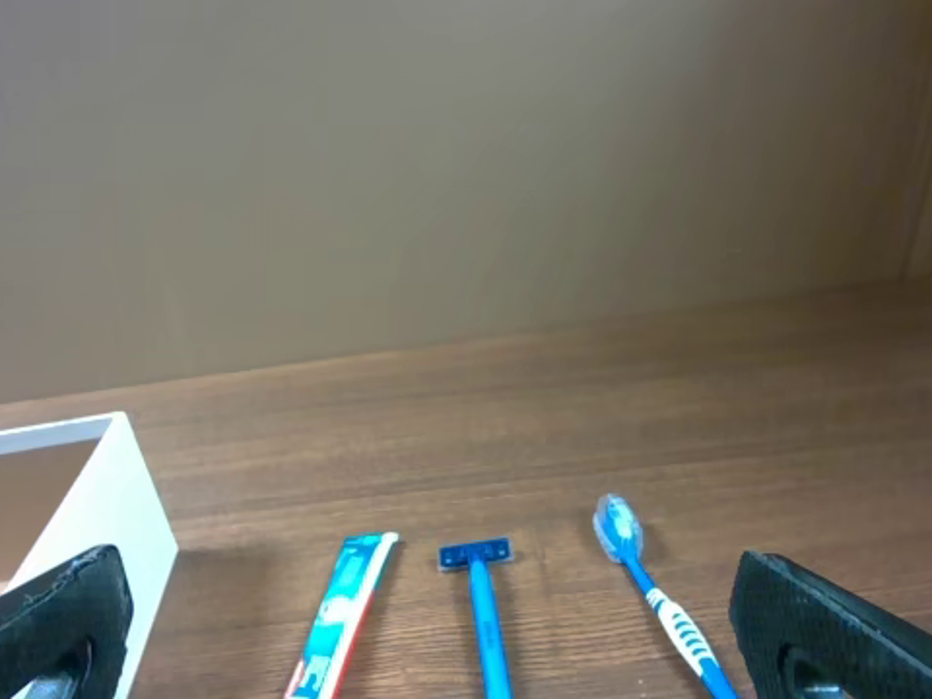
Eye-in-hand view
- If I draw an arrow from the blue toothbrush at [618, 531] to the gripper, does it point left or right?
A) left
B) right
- A
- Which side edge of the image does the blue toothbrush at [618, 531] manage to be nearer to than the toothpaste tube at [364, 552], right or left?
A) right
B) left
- A
